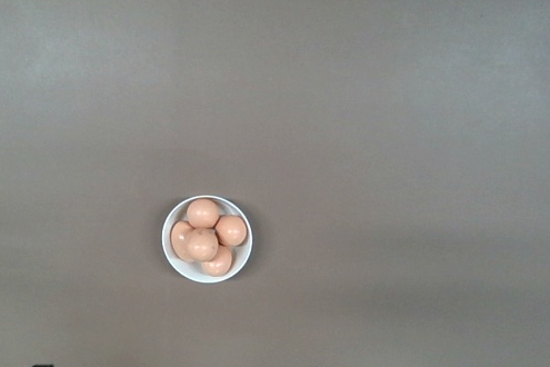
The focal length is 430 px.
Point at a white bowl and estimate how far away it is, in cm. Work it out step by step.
Pixel: (192, 269)
Opposite edges: (162, 239), (251, 239)
Apparent size = 251 − 162 = 89 px
Physical size ≈ 12.0 cm
Distance from the camera = focal length × physical size ÷ apparent size = 430 × 12.0 ÷ 89 = 58.0 cm
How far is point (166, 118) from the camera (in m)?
0.579
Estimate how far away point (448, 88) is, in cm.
54.5
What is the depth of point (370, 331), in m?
0.628
